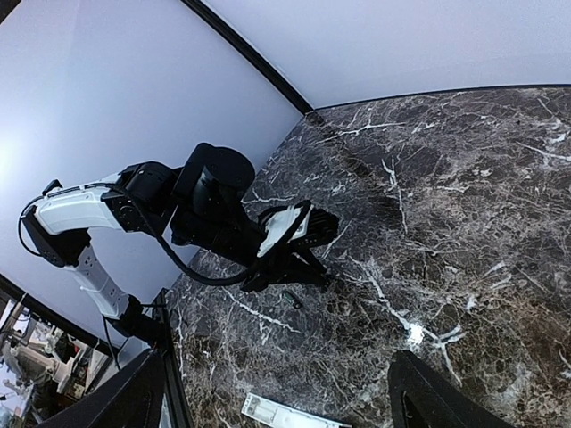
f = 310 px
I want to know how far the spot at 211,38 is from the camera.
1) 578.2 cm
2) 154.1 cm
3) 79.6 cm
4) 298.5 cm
3
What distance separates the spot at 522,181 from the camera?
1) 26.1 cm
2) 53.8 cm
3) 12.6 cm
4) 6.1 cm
1
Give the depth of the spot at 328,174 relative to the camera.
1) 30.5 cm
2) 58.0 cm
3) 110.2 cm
2
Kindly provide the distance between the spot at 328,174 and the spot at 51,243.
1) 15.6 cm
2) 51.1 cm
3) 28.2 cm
2
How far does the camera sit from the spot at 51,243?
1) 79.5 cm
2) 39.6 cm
2
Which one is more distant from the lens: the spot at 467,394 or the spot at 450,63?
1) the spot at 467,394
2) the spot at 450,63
2
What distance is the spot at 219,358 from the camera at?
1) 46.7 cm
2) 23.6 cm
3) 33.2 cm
1
